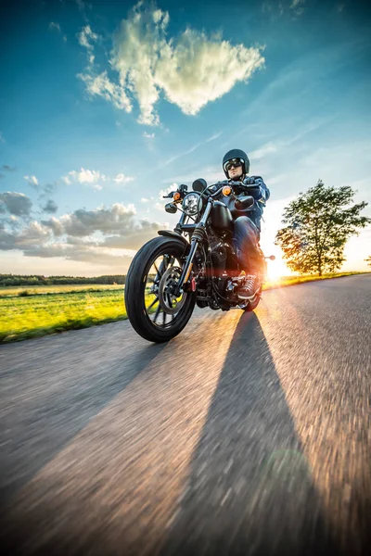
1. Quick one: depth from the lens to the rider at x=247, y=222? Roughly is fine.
~98 in
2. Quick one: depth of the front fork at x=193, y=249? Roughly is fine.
~75 in
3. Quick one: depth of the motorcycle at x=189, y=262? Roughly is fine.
~74 in
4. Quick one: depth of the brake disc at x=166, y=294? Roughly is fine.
~74 in
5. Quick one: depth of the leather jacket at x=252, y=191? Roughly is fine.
~111 in
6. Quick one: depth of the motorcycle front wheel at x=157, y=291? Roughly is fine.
~73 in
